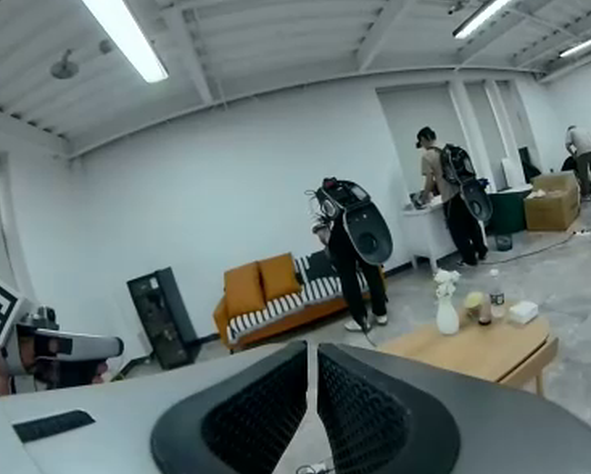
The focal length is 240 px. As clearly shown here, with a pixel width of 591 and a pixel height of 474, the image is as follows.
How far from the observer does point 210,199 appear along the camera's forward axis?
107.55 inches

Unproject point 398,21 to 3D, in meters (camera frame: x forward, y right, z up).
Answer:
(1.750, 0.967, 2.083)

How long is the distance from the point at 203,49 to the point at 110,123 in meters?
1.54

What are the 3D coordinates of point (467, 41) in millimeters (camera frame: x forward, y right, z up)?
(2484, 2517, 2906)

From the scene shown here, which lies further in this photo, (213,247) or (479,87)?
(479,87)

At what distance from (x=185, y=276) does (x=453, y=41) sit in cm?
478.6

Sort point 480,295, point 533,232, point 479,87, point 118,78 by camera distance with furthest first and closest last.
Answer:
1. point 479,87
2. point 533,232
3. point 118,78
4. point 480,295

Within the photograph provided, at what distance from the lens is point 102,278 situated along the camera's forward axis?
2.57 metres

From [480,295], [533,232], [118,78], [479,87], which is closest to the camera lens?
[480,295]

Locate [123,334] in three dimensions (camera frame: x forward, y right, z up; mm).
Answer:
(2631, -2156, -1221)

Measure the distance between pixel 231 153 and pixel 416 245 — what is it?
2.52 m

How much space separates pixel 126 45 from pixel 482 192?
3346 mm

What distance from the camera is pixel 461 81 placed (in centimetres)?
311.1

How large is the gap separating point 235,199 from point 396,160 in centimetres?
213.7

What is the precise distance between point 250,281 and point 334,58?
2.89 m

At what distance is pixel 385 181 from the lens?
2980 mm

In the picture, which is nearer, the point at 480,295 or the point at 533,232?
the point at 480,295

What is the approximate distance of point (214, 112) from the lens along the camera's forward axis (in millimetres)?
2683

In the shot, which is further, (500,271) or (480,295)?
(500,271)

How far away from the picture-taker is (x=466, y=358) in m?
0.77

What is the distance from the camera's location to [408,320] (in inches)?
76.68

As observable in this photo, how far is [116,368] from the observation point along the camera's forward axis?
2.27m

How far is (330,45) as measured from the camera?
2356 millimetres
